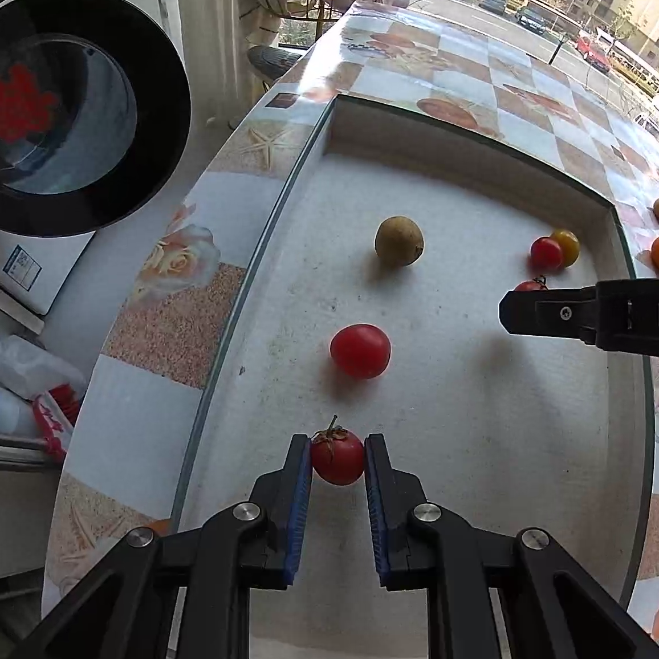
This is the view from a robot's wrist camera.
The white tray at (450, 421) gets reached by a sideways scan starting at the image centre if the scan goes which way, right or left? right
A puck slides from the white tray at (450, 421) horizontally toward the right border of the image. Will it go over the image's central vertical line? no
